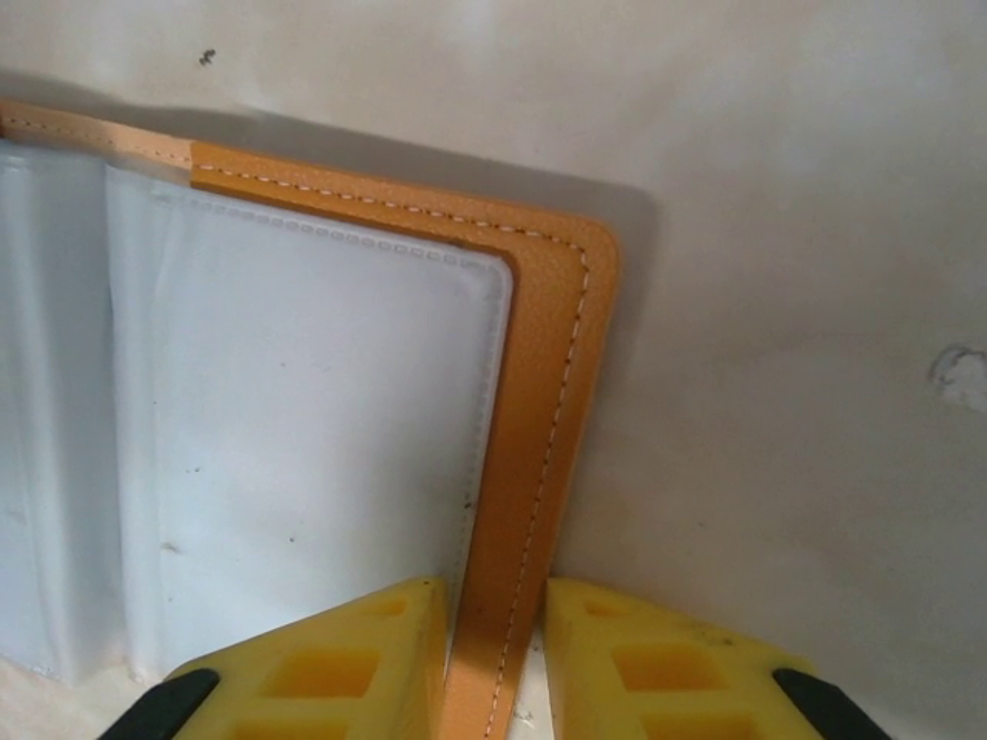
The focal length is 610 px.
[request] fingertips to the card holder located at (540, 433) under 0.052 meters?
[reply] Yes
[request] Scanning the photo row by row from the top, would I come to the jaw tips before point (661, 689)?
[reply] Yes
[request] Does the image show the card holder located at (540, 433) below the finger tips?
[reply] No
